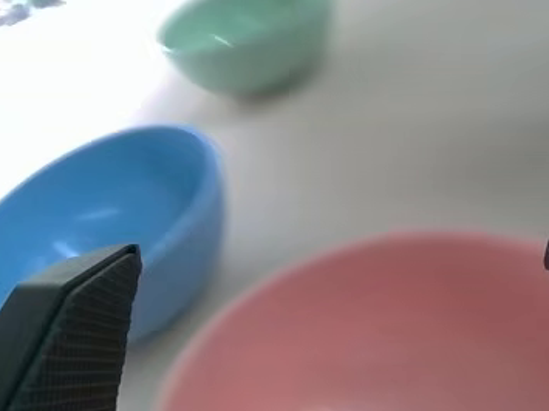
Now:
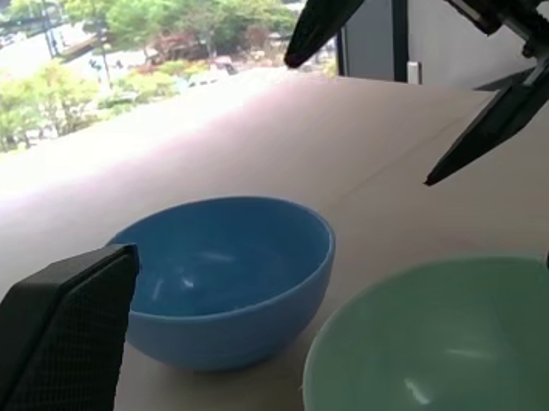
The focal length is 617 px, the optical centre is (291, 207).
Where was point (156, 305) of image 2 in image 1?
out of view
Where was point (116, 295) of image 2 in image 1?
on the gripper
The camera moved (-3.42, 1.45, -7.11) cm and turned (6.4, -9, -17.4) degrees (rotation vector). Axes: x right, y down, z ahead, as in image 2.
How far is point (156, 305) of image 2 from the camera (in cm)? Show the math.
Match in image 1: out of view, so can't triangulate
Estimated depth: about 36.4 cm
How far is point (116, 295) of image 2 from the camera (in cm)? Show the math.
Match in image 1: it moves with the camera, so can't triangulate
Estimated depth: about 9.0 cm
